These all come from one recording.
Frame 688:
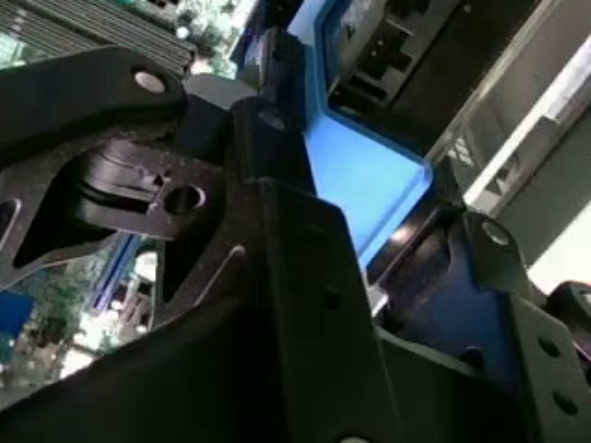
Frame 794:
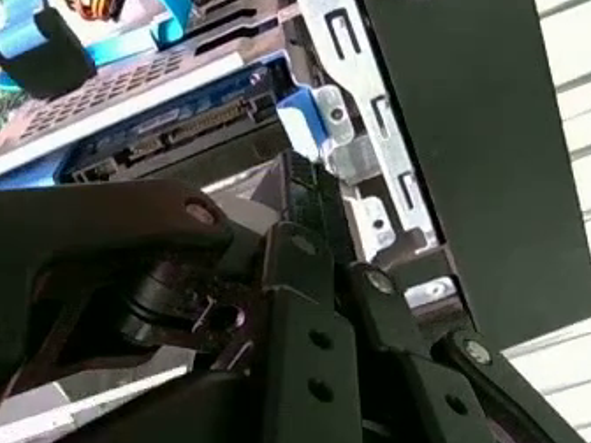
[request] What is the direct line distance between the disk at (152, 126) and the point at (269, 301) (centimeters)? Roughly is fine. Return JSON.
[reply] {"result_cm": 11}
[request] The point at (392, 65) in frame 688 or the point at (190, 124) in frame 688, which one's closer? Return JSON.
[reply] {"result": "point at (190, 124) in frame 688"}
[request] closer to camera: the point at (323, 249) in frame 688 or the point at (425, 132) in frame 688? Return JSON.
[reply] {"result": "point at (323, 249) in frame 688"}
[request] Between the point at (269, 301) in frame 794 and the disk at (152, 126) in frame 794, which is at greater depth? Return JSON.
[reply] {"result": "disk at (152, 126) in frame 794"}
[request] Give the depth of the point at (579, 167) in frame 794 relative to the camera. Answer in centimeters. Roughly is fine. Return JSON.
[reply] {"result_cm": 38}
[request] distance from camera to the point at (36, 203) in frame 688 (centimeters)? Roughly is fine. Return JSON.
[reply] {"result_cm": 9}
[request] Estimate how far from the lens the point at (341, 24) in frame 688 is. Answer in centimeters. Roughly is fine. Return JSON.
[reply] {"result_cm": 15}
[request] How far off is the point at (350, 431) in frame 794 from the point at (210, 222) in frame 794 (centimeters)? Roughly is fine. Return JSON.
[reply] {"result_cm": 5}
